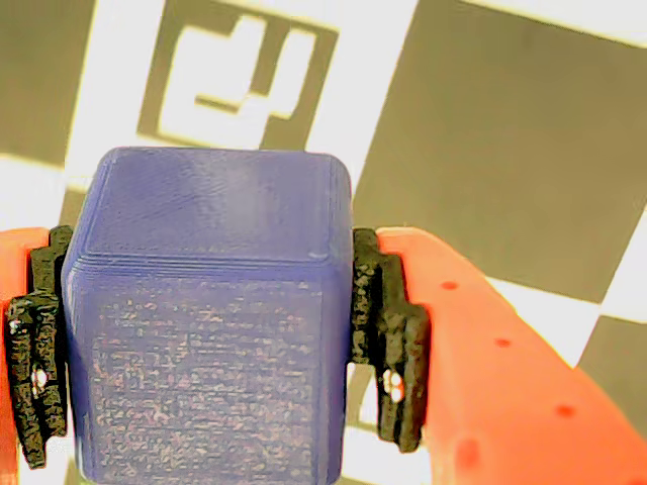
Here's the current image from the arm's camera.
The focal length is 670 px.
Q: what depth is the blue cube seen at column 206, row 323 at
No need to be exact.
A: about 11 centimetres
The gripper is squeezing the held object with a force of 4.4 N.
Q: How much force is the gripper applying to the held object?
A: 4.4 N
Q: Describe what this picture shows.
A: An orange gripper with black pads holds a blue-purple block above a surface with a dark and white checkered pattern.
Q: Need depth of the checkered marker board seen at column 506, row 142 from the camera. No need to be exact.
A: about 27 centimetres
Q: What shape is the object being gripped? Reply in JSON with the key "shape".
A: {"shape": "cube"}
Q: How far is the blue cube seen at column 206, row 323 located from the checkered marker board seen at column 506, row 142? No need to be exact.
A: about 19 centimetres
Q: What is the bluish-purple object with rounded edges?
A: It is a cube-like block held between the gripper's fingers.
